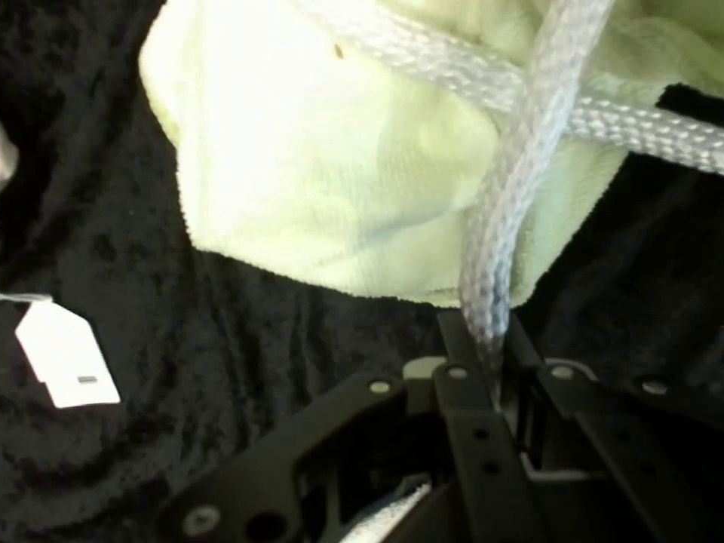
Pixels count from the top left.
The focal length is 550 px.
Query: If the image were rotated by four quarter turns, would the white label at pixel (x=56, y=336) sit on the left or right?
Result: left
Query: Suppose someone pokes the white label at pixel (x=56, y=336) so it slides left in the picture; does it go away from the centre or toward the centre of the frame?
Result: away from the centre
